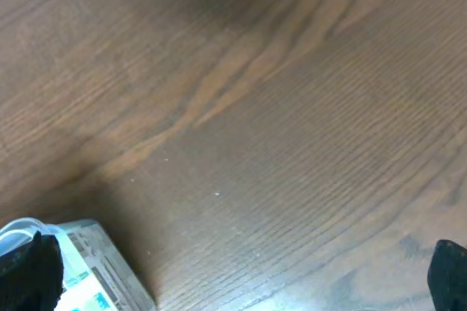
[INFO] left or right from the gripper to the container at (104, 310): left
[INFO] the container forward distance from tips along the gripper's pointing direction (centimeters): 12.2
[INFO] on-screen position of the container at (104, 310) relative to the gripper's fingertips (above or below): below
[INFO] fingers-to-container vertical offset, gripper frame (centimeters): down 16.4
